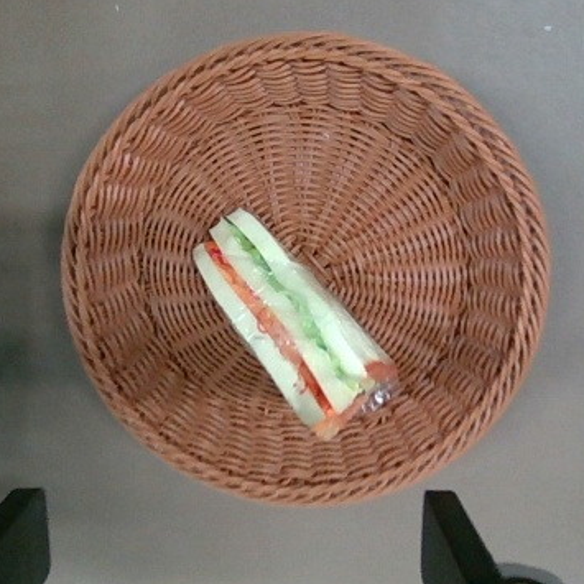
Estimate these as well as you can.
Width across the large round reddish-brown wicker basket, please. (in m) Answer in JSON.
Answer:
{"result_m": 0.290}
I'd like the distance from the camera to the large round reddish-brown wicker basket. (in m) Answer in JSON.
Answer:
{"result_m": 0.406}
